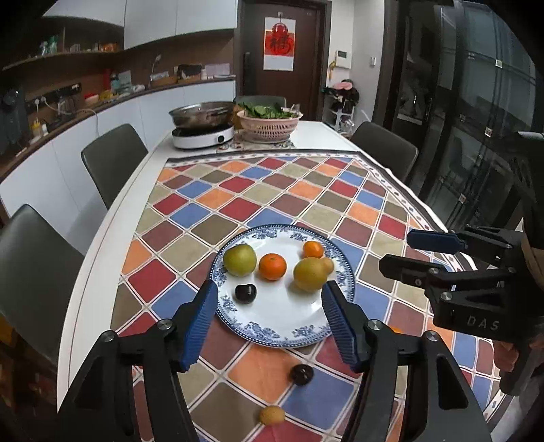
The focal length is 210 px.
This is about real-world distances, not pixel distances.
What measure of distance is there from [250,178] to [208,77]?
1.715 metres

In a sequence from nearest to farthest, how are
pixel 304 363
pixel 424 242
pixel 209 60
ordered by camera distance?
1. pixel 424 242
2. pixel 304 363
3. pixel 209 60

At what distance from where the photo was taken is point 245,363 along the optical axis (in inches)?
8.48

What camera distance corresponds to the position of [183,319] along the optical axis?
83 millimetres

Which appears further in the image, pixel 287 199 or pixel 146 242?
pixel 287 199

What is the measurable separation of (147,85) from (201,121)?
1.621m

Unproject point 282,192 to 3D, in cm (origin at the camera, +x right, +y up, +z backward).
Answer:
(2.9, 9.0, -48.5)

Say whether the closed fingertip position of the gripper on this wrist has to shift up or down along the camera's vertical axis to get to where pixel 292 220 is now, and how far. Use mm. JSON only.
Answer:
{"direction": "up", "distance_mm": 57}

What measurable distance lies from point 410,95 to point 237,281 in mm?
2901

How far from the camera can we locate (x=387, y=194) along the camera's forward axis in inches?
20.24

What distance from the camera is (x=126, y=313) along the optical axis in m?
0.244

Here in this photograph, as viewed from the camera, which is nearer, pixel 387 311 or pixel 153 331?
pixel 153 331

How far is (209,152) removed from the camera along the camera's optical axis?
2.191 feet

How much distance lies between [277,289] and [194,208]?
0.852ft

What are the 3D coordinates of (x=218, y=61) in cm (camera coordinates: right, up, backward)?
(-49.1, 162.2, -145.9)

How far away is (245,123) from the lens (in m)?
0.684

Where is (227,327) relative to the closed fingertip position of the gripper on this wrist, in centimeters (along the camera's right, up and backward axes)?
(-5.4, -9.2, -12.0)

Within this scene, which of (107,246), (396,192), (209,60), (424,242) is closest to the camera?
(424,242)

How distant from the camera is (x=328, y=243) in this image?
349 millimetres

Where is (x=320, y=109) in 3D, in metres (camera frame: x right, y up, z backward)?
(0.570, 1.355, -2.000)

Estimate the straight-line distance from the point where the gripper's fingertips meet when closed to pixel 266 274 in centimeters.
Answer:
16.4

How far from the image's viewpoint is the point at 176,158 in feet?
2.099

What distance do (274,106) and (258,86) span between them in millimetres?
1491

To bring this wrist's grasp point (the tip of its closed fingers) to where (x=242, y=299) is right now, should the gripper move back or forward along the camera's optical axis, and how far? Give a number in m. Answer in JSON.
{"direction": "forward", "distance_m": 0.133}

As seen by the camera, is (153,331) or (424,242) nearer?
(153,331)

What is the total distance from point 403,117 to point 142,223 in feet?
7.742

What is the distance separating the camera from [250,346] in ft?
0.763
